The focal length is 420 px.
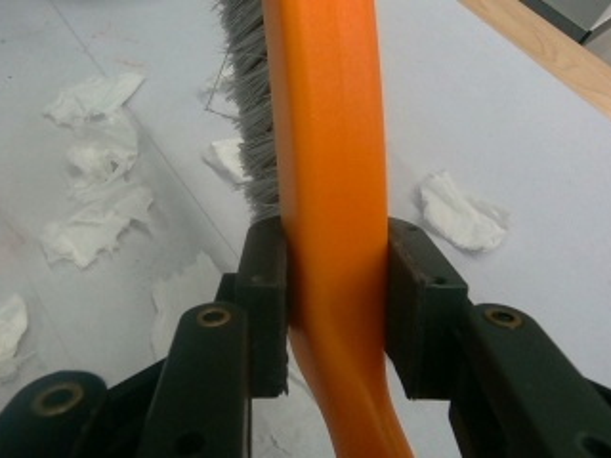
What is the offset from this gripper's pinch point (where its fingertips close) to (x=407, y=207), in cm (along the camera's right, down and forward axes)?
(5.6, -2.0, 14.0)

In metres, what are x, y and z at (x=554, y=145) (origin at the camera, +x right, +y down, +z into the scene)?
(0.177, -0.059, 0.298)

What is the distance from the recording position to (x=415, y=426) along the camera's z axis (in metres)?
0.194

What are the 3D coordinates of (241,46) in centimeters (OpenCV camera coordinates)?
(-1.8, -5.0, 11.3)

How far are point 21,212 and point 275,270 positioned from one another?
0.198 meters

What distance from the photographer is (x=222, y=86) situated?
27.9 cm

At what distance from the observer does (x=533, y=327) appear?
69 mm

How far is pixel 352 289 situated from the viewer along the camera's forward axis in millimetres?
90

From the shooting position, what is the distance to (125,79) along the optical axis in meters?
0.270

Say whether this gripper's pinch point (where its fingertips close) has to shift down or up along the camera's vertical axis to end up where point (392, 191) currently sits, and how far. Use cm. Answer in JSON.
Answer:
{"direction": "up", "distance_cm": 2.9}

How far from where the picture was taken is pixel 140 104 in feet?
0.862

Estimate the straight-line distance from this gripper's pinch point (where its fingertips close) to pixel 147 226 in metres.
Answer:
0.140

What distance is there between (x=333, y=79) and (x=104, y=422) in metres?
0.071

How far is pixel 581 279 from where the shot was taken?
9.70 inches

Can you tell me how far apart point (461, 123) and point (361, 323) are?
24.5cm

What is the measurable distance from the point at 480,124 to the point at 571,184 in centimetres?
7.2

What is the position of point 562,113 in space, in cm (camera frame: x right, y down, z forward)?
(19.4, -8.7, 31.6)

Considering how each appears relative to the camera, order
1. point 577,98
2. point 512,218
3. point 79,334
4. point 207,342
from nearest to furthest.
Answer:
point 207,342 → point 79,334 → point 512,218 → point 577,98

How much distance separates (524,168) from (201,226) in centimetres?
21.6

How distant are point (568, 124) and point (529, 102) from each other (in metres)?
0.032

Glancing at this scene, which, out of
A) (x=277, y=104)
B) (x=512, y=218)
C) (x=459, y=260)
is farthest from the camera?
(x=512, y=218)

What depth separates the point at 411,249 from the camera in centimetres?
8.8

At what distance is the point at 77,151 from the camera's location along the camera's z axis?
9.31 inches

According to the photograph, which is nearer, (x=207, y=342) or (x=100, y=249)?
(x=207, y=342)

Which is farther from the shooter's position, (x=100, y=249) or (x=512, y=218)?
(x=512, y=218)

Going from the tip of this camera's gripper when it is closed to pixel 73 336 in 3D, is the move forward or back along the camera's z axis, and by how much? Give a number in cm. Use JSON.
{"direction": "forward", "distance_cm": 7.7}
